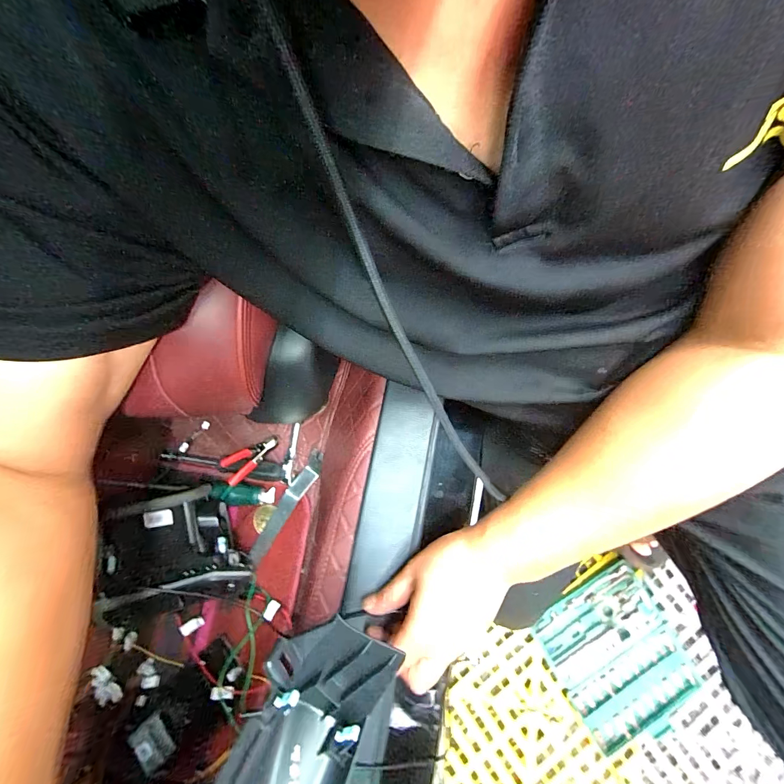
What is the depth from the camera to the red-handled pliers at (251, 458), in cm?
44.3
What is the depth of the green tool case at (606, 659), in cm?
64.4
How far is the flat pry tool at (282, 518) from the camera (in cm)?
44.1
